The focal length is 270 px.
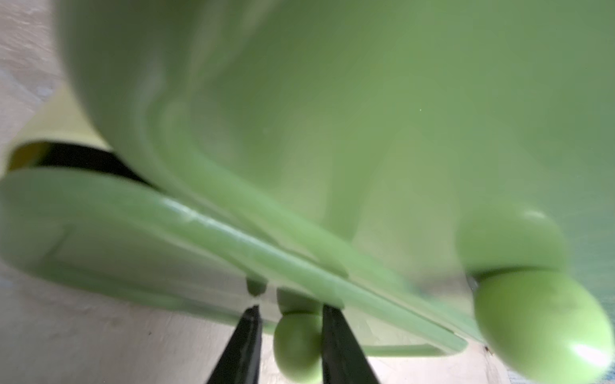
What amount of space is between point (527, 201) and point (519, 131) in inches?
0.59

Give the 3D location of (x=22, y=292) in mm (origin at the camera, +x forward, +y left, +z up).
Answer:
(80, 87, -29)

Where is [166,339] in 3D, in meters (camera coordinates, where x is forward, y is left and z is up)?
(0.107, 0.055, -0.054)

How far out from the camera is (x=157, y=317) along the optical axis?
0.11 meters

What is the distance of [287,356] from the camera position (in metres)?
0.09

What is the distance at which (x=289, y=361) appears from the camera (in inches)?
3.64

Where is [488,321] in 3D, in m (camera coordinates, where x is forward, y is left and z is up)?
(0.067, -0.042, -0.028)

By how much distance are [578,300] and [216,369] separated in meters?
0.08

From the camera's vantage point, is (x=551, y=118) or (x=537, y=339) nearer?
(x=551, y=118)

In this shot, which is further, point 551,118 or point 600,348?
point 600,348

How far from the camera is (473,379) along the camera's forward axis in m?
0.35

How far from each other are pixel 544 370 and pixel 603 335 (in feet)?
0.04

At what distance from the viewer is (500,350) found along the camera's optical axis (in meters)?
0.07

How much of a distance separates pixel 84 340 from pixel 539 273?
0.13m

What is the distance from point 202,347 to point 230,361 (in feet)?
0.19

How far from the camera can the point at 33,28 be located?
0.330ft

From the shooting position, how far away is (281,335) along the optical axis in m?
0.10

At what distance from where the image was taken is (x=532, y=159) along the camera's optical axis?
1.65 inches

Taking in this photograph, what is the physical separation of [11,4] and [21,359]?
0.408 ft

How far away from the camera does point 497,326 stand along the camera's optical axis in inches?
2.57
